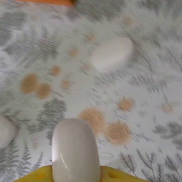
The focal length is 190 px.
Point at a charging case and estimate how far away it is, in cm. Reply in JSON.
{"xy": [75, 148], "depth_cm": 7.6}
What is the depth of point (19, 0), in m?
0.458
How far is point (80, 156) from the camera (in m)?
0.074
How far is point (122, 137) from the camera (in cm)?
23.0
